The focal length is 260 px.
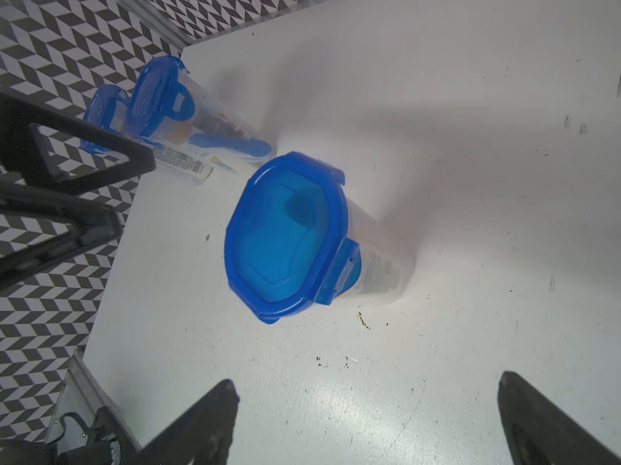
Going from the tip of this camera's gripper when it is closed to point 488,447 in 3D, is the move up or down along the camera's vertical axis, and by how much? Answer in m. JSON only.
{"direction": "down", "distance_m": 0.097}

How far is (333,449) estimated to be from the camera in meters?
0.243

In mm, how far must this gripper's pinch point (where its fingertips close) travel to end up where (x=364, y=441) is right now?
188

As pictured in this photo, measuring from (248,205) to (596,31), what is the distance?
310 millimetres

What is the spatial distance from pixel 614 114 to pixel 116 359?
2.493ft

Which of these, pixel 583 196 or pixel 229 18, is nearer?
pixel 583 196

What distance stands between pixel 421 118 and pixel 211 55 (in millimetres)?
503

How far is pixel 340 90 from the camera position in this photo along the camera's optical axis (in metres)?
0.348

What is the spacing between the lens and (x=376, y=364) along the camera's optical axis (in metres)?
0.236

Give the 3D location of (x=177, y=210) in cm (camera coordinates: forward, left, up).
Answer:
(53.0, 23.8, 3.6)

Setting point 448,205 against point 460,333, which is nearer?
point 460,333

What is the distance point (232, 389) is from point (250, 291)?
5.2cm

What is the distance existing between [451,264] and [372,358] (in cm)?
11.2

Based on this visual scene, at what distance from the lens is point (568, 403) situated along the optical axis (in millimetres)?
148

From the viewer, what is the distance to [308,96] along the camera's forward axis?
1.255 feet

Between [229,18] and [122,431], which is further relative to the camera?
[229,18]

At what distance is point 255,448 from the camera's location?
0.980 ft

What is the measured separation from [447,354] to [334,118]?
0.285m

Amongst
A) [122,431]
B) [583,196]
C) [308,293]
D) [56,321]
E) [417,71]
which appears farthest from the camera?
[56,321]

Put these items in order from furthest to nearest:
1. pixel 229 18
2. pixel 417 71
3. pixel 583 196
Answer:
pixel 229 18
pixel 417 71
pixel 583 196

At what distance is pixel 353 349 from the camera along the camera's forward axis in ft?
0.831

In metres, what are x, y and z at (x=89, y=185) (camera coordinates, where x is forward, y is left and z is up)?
(0.213, 0.153, 0.030)

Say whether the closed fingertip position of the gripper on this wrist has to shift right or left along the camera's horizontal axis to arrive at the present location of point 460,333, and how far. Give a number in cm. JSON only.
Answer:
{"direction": "right", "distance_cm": 10.9}

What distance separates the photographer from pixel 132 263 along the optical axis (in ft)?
1.936

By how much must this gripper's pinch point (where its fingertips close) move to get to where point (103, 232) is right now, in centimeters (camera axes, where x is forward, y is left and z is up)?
(5.9, 11.9, 5.4)

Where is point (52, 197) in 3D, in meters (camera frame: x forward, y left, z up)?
(0.137, 0.112, 0.014)

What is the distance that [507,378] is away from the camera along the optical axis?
0.247 ft
